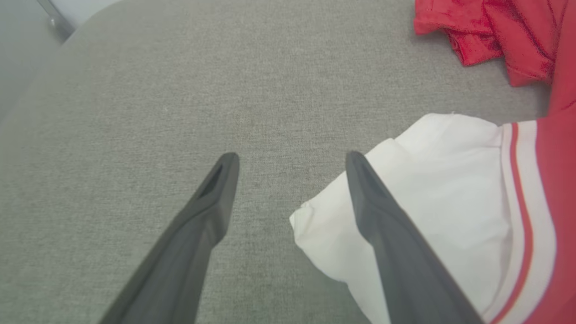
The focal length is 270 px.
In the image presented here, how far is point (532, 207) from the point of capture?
136 millimetres

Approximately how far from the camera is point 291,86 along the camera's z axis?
0.217 meters

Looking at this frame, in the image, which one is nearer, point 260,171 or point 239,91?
point 260,171

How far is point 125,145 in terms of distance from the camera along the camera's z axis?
0.212 metres

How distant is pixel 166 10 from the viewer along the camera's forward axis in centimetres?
32.2

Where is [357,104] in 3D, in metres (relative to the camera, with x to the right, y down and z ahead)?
(0.052, -0.043, 0.200)

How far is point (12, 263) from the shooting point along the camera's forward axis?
18.2cm

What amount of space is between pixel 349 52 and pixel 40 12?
28.66 inches

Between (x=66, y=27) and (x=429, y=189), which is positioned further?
(x=66, y=27)

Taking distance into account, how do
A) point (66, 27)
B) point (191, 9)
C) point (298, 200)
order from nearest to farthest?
point (298, 200) < point (191, 9) < point (66, 27)

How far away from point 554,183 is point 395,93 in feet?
0.365

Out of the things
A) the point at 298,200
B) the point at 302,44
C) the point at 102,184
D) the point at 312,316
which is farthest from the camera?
the point at 302,44

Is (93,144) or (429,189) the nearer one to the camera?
(429,189)

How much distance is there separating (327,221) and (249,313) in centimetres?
6.3

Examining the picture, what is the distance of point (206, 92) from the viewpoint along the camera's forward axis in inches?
8.94

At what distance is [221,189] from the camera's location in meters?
0.087

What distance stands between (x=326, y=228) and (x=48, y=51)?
772mm

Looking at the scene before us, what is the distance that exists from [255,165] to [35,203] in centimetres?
16.7

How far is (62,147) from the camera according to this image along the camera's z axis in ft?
0.739

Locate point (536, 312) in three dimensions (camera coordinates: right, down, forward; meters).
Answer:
(0.113, 0.069, 0.116)

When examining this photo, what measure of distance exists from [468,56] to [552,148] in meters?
0.096

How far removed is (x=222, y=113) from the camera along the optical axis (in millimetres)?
213

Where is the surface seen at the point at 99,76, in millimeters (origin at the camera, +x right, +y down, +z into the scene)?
(-188, -85, 267)
